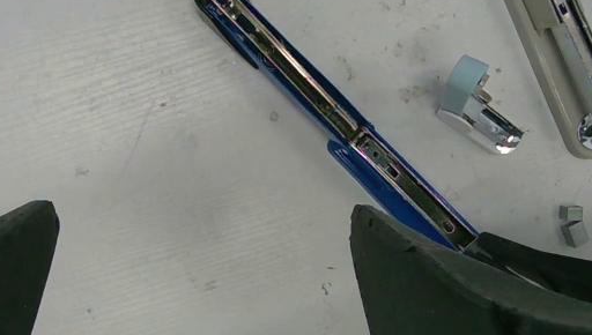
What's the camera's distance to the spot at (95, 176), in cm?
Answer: 32.6 cm
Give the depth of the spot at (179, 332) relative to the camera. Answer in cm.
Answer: 35.2 cm
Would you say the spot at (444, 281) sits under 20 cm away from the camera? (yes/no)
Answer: yes
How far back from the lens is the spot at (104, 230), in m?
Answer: 0.332 m
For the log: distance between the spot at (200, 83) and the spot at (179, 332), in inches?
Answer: 7.0 in
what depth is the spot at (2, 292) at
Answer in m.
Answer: 0.105 m
